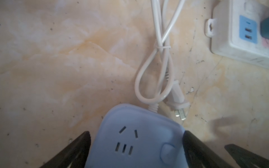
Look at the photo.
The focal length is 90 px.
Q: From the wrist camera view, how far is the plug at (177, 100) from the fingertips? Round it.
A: About 6 cm.
